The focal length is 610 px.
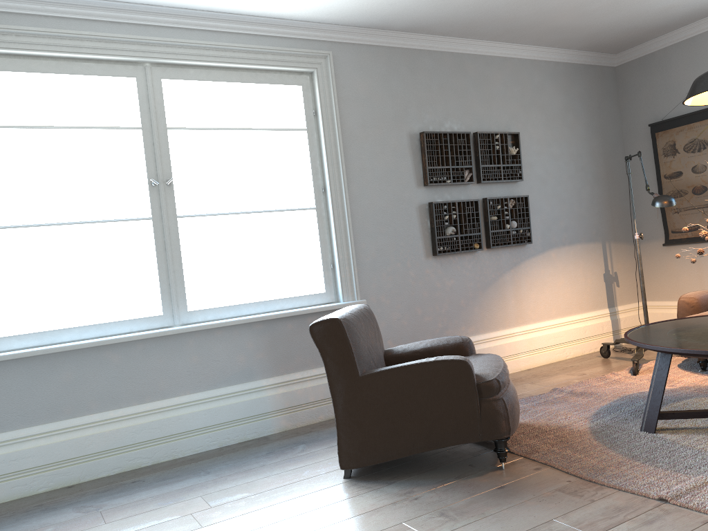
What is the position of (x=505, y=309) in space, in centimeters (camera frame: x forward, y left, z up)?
(508, -125, -40)

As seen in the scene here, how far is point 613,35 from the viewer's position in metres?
5.29

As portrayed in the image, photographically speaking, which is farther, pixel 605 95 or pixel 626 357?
pixel 605 95

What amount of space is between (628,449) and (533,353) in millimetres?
2236

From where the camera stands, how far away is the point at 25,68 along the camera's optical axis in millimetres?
3474

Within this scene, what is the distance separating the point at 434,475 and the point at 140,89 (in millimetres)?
2816

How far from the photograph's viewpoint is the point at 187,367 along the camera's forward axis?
3780 mm

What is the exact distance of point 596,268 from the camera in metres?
5.66

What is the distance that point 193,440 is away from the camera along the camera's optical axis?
373 cm

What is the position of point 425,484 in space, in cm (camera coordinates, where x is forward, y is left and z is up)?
(280, -33, -102)

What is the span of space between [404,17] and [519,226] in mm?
1932

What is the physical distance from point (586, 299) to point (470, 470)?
124 inches

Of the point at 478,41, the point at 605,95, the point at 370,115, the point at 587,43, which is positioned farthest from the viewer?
the point at 605,95

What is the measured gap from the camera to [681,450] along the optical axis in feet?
9.25

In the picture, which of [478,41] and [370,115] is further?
[478,41]

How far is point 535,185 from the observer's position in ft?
17.5

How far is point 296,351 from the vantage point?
13.6 feet

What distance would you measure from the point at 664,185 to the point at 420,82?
2.56 meters

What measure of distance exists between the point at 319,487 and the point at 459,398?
79cm

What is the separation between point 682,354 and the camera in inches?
109

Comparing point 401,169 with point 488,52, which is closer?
point 401,169

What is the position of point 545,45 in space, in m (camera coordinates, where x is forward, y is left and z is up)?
(5.36, -1.67, 1.88)

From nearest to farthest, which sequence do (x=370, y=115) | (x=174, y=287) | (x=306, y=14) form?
(x=174, y=287), (x=306, y=14), (x=370, y=115)
